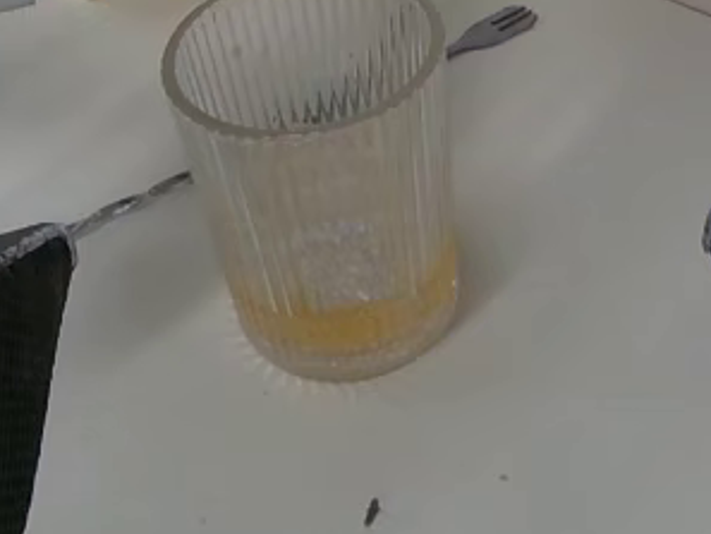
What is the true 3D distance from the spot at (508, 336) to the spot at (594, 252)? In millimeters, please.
about 41 mm
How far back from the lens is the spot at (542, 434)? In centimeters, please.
about 25.5 cm
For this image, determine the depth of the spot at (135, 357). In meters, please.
about 0.282 m
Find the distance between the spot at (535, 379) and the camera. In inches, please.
about 10.5 in
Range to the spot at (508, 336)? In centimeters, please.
about 27.5 cm
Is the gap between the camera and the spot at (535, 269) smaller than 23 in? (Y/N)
Y
